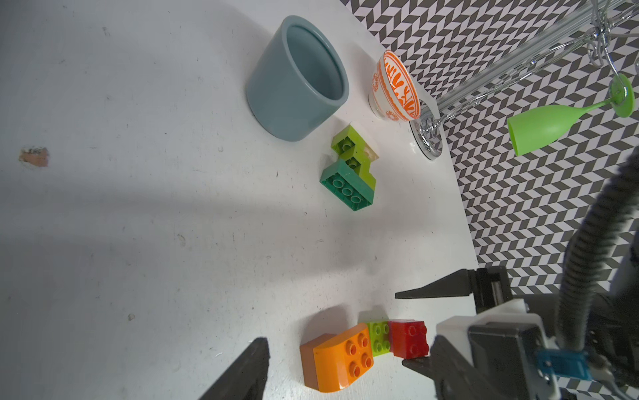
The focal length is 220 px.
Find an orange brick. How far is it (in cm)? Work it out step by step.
Location: (342, 356)
Endpoints: (316, 373), (370, 346)
Span in the image = √((370 - 316)² + (373 - 346)²) = 60 px
Actual span ≈ 5.5 cm
Depth = focal length × actual span / span in the image = 220 × 5.5 / 60 = 20.2 cm
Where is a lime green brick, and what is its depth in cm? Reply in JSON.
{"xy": [378, 328], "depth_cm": 23.3}
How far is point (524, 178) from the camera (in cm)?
64.0
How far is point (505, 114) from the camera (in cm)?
67.2
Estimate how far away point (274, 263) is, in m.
0.20
